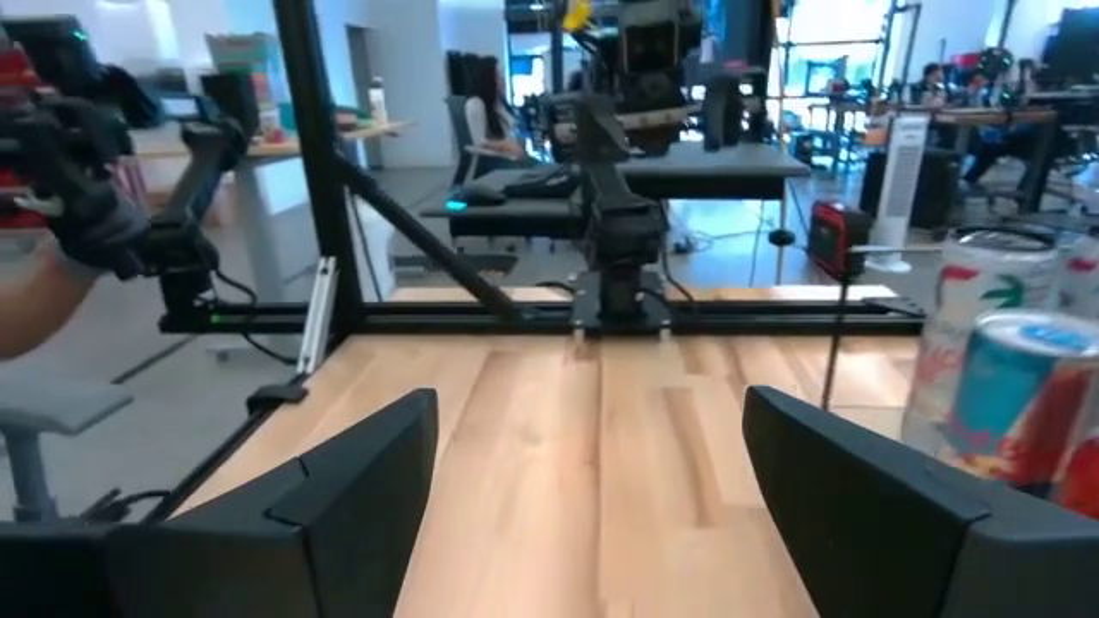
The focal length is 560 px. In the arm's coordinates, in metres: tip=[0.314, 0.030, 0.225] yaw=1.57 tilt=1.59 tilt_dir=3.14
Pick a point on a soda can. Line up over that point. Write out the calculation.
Soda can: pixel (1020, 409)
Spot straight below the gripper: below the picture
Gap right in the picture: about 0.216 m
Gap up in the picture: about 0.136 m
Picture right, in the arm's axes = (cos(yaw), sin(yaw)) = (cos(1.57), sin(1.57)) = (0.001, 1.000)
Picture up, in the arm's axes = (-sin(yaw), cos(yaw)) = (-1.000, 0.001)
Move = gap right * picture right + gap up * picture up = 0.216 * (0.001, 1.000) + 0.136 * (-1.000, 0.001) = (-0.136, 0.216) m
Goal = tip + move = (0.314, 0.030) + (-0.136, 0.216) = (0.178, 0.246) m
Length of the move = sqrt((-0.136)^2 + 0.216^2) = 0.255 m
Lined up to begin with (within 0.02 m)? 0.255 >= 0.02, so no
